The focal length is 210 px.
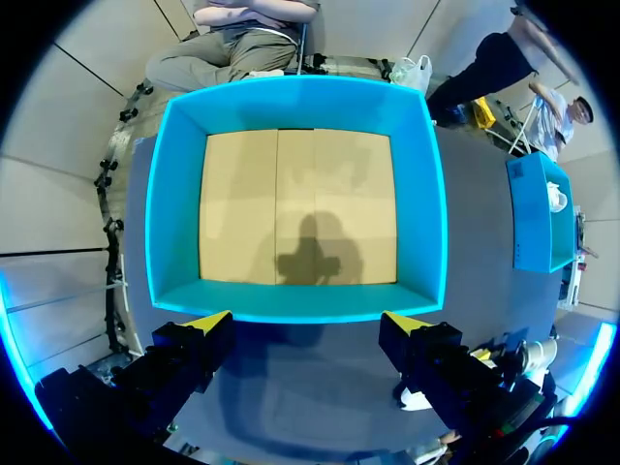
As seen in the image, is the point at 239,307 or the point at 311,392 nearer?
the point at 239,307

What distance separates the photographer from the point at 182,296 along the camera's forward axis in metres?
0.231

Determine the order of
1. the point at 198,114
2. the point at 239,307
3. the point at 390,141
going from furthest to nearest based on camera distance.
1. the point at 390,141
2. the point at 198,114
3. the point at 239,307

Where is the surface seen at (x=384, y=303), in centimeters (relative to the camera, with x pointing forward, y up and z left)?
(23.4, -8.3, -9.5)

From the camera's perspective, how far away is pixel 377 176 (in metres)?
0.340

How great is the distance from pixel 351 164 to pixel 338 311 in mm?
247

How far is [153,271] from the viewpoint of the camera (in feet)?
0.679

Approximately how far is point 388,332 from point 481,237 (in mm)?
443

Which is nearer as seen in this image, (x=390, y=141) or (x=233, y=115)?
(x=233, y=115)

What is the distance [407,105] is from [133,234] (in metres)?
0.593

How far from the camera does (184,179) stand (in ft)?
0.925

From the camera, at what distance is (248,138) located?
13.28 inches

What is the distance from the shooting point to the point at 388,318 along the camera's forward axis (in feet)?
0.307

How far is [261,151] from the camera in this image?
33.8cm

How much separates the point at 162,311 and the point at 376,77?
73.00 inches

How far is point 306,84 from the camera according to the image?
0.219m

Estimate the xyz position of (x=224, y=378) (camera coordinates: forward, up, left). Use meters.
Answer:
(0.342, -0.308, 0.183)

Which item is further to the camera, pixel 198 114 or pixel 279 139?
pixel 279 139

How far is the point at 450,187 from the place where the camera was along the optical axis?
34.7 cm

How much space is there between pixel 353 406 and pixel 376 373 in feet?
0.362

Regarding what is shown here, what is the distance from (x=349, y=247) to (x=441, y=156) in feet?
0.944

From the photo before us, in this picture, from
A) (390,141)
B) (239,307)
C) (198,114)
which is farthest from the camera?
(390,141)

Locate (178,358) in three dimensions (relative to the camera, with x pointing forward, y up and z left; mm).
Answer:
(52, -43, 45)
